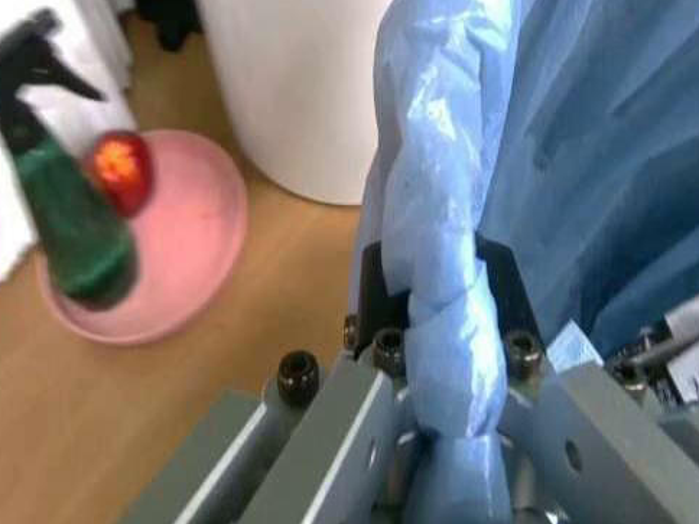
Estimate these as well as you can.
In terms of distance to the camera, between pixel [197, 35] and pixel [413, 23] the larger belongs to pixel [197, 35].
From the camera's viewpoint, the closer of pixel [169, 311] and pixel [65, 78] is pixel [65, 78].
Between pixel [527, 208] and pixel [136, 233], the one that lies farther from the camera is pixel [136, 233].
The distance between the lens and pixel [120, 159] is 488 mm.
The Euclidean distance from pixel [120, 159] to pixel [169, 311] measures 125 mm.
